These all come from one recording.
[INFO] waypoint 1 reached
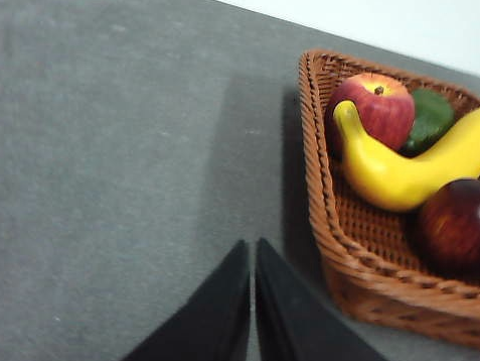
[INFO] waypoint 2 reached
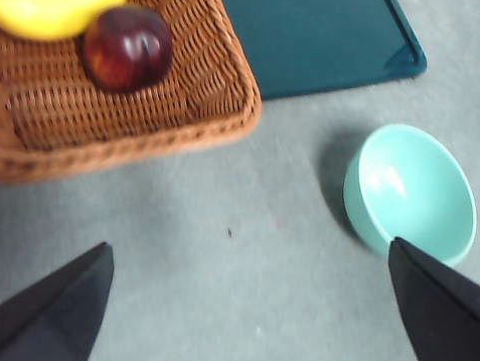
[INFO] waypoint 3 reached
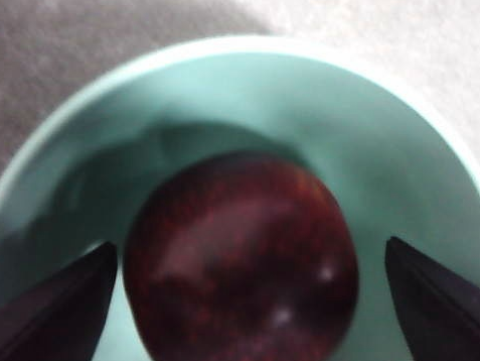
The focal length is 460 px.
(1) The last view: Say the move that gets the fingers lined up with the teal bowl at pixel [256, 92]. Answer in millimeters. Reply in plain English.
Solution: The end effector points straight at the teal bowl at pixel [256, 92] after shifting 0 millimetres to the left and 40 millimetres up.
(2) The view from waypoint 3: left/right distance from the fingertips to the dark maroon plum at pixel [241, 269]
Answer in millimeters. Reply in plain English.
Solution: The sideways correction needed to align the end effector with the dark maroon plum at pixel [241, 269] is 4 millimetres to the left.
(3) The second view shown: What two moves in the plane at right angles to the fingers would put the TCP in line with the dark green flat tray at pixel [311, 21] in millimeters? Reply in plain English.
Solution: Centering the claw on the dark green flat tray at pixel [311, 21] means moving it 61 millimetres to the right and 21 millimetres up.
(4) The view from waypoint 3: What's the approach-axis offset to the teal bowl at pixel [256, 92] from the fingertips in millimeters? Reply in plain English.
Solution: Counting only the direction the gripper points, the teal bowl at pixel [256, 92] is ahead of the jaw tips by 17 millimetres.
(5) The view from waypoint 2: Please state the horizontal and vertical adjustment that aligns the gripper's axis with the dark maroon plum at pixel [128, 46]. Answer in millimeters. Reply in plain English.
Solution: Aiming the tool tip at the dark maroon plum at pixel [128, 46] without moving forward requires 84 millimetres to the left and 24 millimetres up.
